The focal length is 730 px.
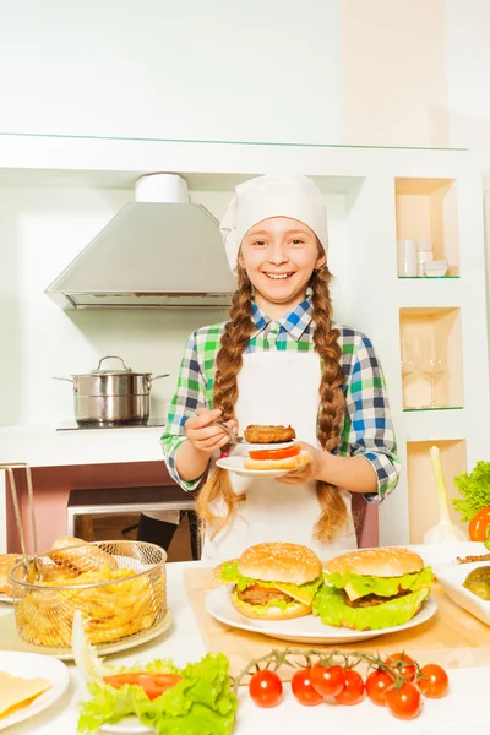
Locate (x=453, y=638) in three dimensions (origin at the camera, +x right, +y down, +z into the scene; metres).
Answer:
(0.27, 0.35, 0.93)

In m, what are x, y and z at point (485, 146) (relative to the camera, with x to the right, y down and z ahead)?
(1.09, -1.00, 3.30)

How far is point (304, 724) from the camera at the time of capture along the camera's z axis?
2.37ft

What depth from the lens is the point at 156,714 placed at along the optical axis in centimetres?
67

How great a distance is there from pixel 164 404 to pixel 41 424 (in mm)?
522

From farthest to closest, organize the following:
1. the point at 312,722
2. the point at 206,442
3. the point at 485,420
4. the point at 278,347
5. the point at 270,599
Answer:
the point at 485,420, the point at 278,347, the point at 206,442, the point at 270,599, the point at 312,722

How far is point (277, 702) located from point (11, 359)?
8.25ft

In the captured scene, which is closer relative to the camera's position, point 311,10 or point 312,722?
point 312,722

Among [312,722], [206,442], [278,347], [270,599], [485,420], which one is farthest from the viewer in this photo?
[485,420]

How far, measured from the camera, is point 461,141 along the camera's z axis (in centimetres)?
327

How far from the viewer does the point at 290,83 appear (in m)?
3.16

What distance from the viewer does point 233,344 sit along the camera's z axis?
1.80 metres

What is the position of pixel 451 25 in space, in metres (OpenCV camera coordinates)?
(0.93, -1.54, 3.28)

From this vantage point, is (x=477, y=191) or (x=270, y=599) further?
(x=477, y=191)

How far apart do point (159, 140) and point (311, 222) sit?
128 centimetres

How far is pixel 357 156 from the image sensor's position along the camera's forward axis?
292 centimetres

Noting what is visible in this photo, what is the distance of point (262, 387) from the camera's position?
1.78m

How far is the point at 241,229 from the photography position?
1.79 m

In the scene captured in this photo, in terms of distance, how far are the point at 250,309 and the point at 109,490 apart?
1.42 metres

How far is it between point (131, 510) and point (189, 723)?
80.3 inches

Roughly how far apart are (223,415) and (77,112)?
1.85m

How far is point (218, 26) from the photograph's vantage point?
10.2 ft

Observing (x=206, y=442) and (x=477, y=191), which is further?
(x=477, y=191)
